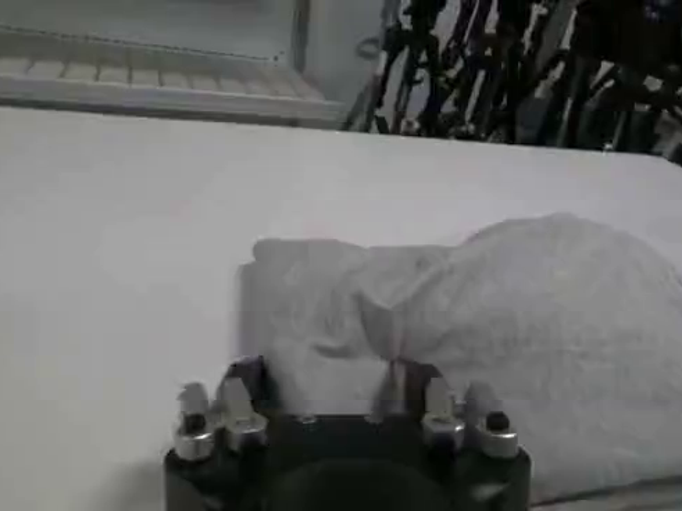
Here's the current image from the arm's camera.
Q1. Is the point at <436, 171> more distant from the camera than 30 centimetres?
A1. Yes

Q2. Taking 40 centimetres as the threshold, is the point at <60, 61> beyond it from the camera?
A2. Yes

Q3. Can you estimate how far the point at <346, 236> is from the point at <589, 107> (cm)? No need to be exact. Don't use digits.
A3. One hundred thirty-four centimetres

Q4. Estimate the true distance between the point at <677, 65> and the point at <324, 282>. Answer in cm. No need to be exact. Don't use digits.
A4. One hundred sixty-one centimetres

